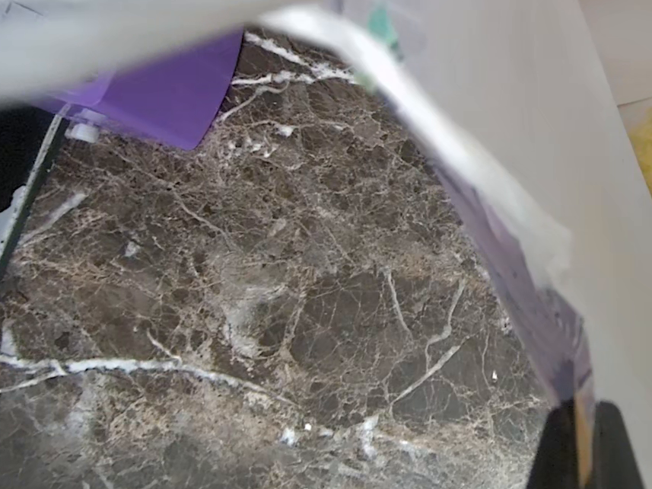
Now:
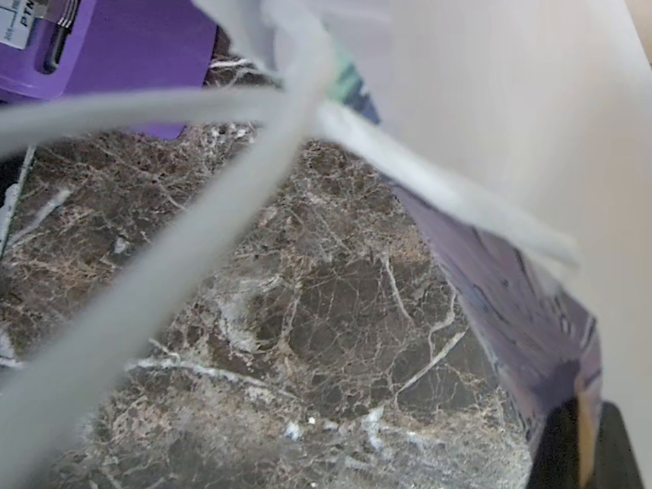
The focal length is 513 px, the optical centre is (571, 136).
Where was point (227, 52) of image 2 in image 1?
[250, 68]
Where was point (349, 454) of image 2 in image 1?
[342, 461]
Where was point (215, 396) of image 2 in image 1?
[214, 400]
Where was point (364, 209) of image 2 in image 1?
[370, 224]
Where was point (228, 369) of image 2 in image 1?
[229, 373]
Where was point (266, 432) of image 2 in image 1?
[262, 437]
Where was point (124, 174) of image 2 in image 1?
[140, 181]
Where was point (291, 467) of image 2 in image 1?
[284, 472]
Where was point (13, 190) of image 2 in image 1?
[21, 192]
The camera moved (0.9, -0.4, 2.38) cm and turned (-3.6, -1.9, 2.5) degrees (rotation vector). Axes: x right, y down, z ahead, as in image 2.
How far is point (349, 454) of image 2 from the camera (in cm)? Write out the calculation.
Match in image 1: (342, 461)
Lens distortion: small, but non-square pixels can throw off triangulation
Depth by eye ≈ 27.2 cm
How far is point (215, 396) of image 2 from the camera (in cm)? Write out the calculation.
Match in image 1: (214, 400)
Lens distortion: small, but non-square pixels can throw off triangulation
Depth by eye ≈ 27.3 cm
